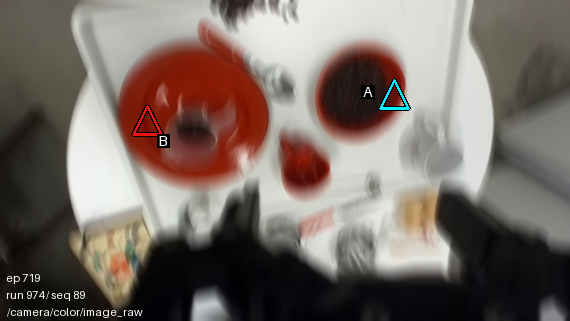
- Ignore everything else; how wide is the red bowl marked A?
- It's about 163 mm across.
